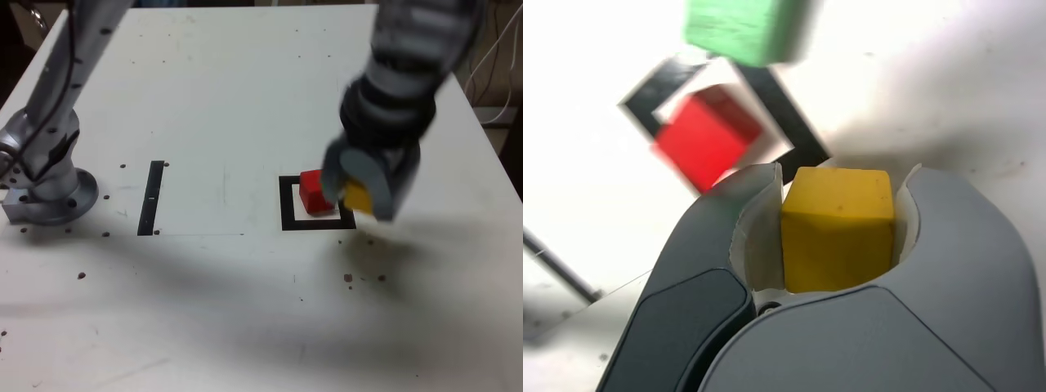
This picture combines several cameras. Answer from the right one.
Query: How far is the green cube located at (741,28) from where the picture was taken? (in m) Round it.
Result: The depth is 0.14 metres.
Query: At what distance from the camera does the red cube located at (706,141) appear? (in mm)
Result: I'd say 168 millimetres.
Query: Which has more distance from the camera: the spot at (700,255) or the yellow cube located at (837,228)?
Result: Farther: the yellow cube located at (837,228)
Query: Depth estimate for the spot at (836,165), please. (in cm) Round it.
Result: About 20 centimetres from the camera.
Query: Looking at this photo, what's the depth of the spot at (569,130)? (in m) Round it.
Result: Around 0.23 metres.
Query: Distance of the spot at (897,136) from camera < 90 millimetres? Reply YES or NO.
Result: NO
